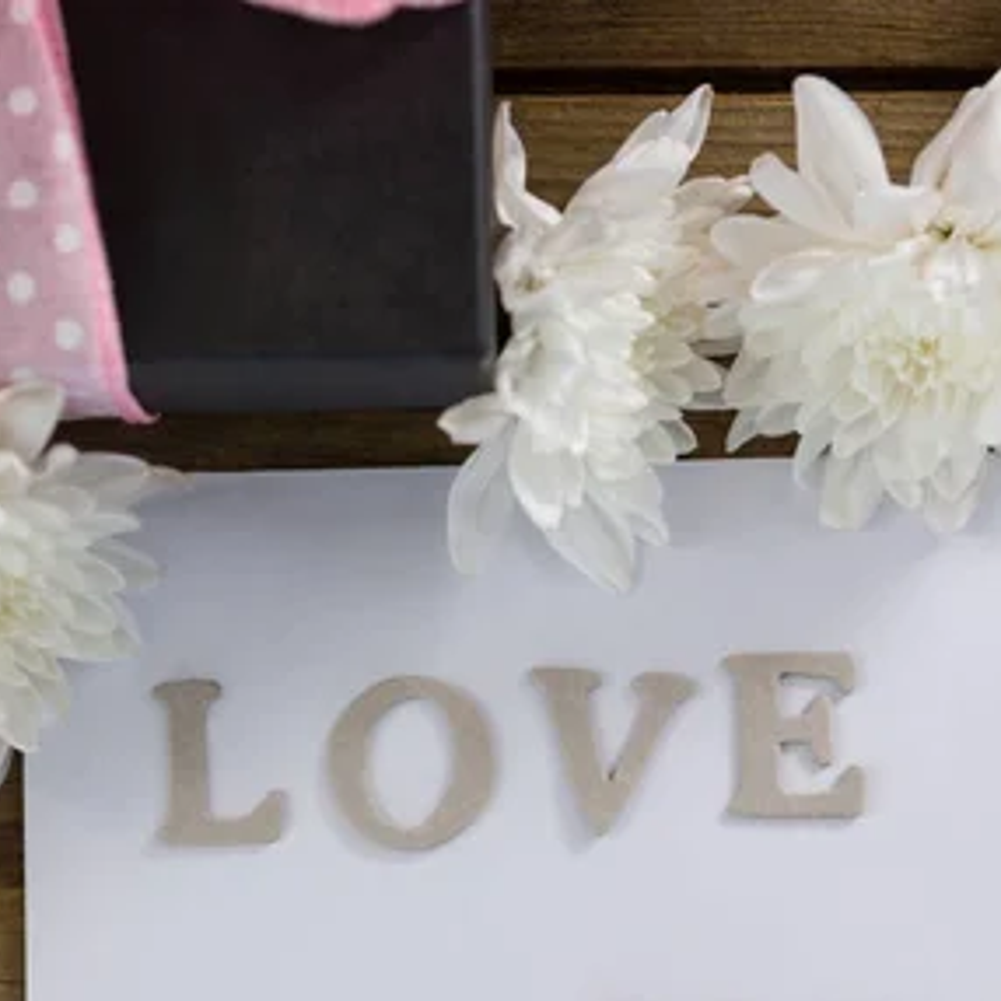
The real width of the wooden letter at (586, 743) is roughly 0.023 metres.
